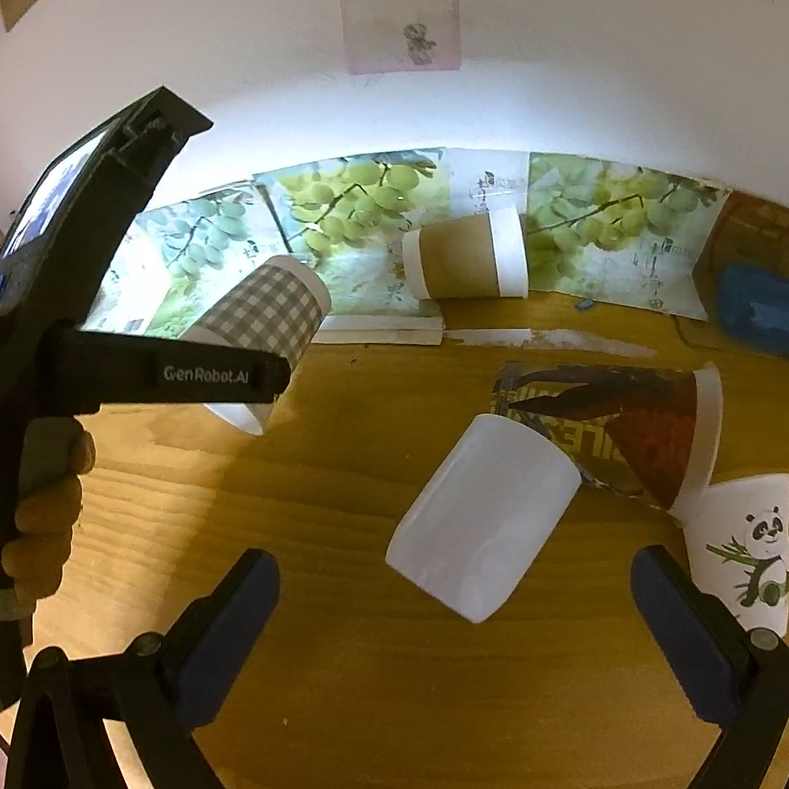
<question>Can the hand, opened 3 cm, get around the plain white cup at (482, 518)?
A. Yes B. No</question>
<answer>B.</answer>
